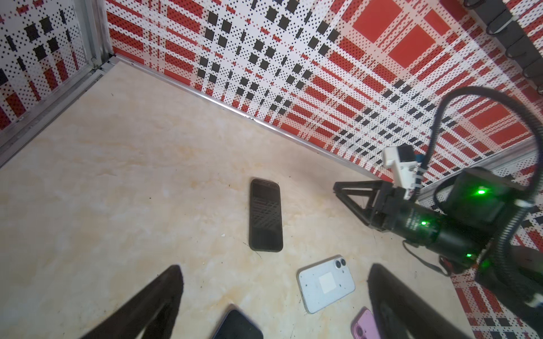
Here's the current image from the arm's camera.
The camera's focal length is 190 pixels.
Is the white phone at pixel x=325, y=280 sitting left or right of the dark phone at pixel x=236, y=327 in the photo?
right
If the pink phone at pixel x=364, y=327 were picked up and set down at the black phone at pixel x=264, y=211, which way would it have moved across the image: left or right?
left
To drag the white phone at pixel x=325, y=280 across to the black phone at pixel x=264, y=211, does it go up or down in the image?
up
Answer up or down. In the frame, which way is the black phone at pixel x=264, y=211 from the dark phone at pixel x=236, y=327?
up
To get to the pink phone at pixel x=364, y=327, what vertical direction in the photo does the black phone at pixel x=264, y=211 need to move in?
down
